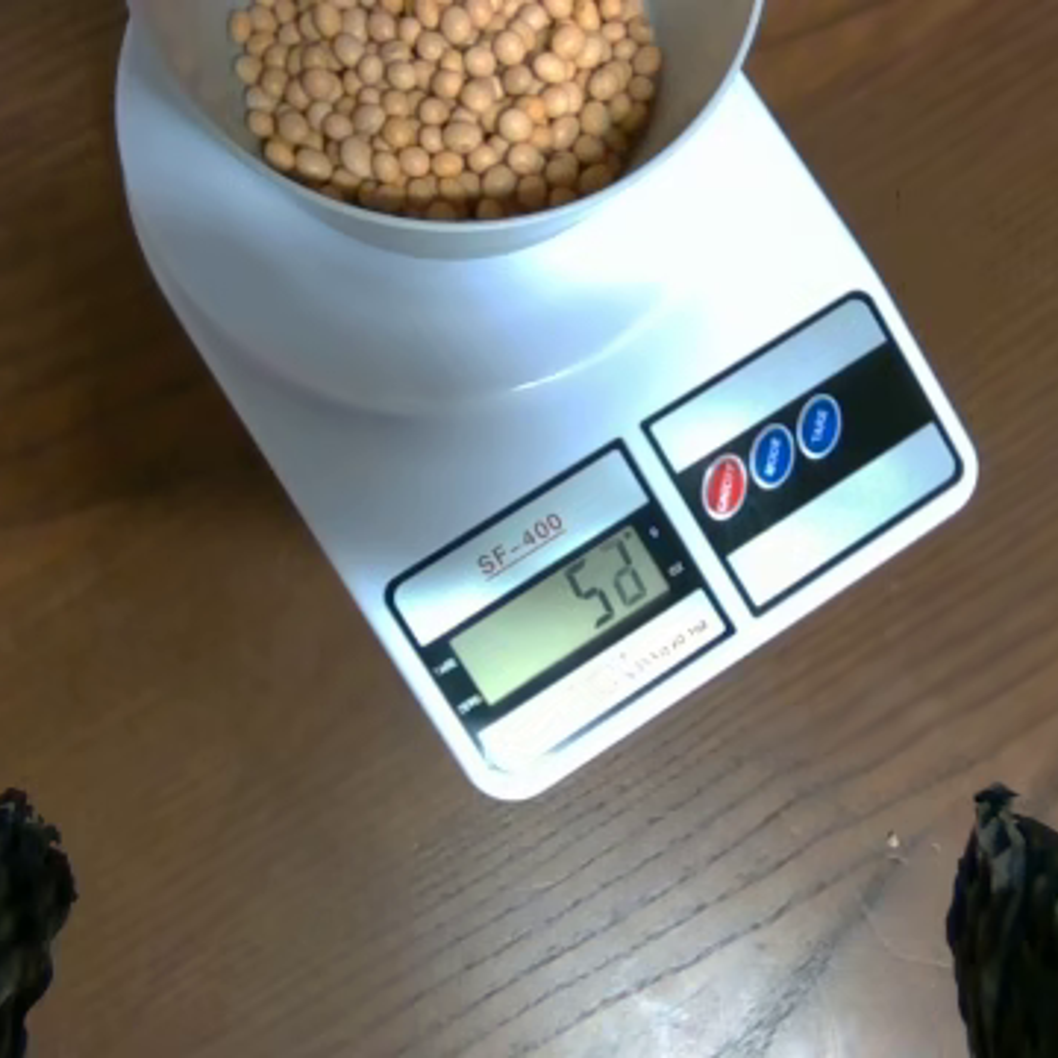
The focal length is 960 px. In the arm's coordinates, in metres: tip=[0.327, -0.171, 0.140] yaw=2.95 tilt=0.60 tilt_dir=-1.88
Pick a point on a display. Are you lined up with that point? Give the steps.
Display: pixel (577, 612)
Spot straight below the gripper: (466, 752)
Offset right in the image ≈ 0.026 m
Offset up in the image ≈ 0.033 m
Image right, in the arm's axes = (cos(yaw), sin(yaw)) = (cos(2.95), sin(2.95)) = (-0.982, 0.190)
Image up, in the arm's axes = (-sin(yaw), cos(yaw)) = (-0.190, -0.982)
Move = offset right * image right + offset up * image up = 0.026 * (-0.982, 0.190) + 0.033 * (-0.190, -0.982) = (-0.032, -0.027) m
New position = tip + move = (0.327, -0.171) + (-0.032, -0.027) = (0.295, -0.198) m
Distance to move = sqrt((-0.032)^2 + (-0.027)^2) = 0.042 m
Lined up (within 0.02 m)? 0.042 >= 0.02, so no
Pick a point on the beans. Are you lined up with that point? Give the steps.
Beans: pixel (445, 86)
Spot straight below the gripper: (466, 752)
Offset right in the image ≈ -0.008 m
Offset up in the image ≈ 0.139 m
Image right, in the arm's axes = (cos(yaw), sin(yaw)) = (cos(2.95), sin(2.95)) = (-0.982, 0.190)
Image up, in the arm's axes = (-sin(yaw), cos(yaw)) = (-0.190, -0.982)
Move = offset right * image right + offset up * image up = -0.008 * (-0.982, 0.190) + 0.139 * (-0.190, -0.982) = (-0.019, -0.138) m
New position = tip + move = (0.327, -0.171) + (-0.019, -0.138) = (0.308, -0.309) m
Distance to move = sqrt((-0.019)^2 + (-0.138)^2) = 0.139 m
Lined up (within 0.02 m)? 0.139 >= 0.02, so no
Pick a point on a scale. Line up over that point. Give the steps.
Scale: pixel (539, 351)
Spot straight below the gripper: (466, 752)
Offset right in the image ≈ 0.015 m
Offset up in the image ≈ 0.090 m
Image right, in the arm's axes = (cos(yaw), sin(yaw)) = (cos(2.95), sin(2.95)) = (-0.982, 0.190)
Image up, in the arm's axes = (-sin(yaw), cos(yaw)) = (-0.190, -0.982)
Move = offset right * image right + offset up * image up = 0.015 * (-0.982, 0.190) + 0.090 * (-0.190, -0.982) = (-0.032, -0.086) m
New position = tip + move = (0.327, -0.171) + (-0.032, -0.086) = (0.295, -0.257) m
Distance to move = sqrt((-0.032)^2 + (-0.086)^2) = 0.092 m
Lined up before moving (within 0.02 m)? 0.092 >= 0.02, so no
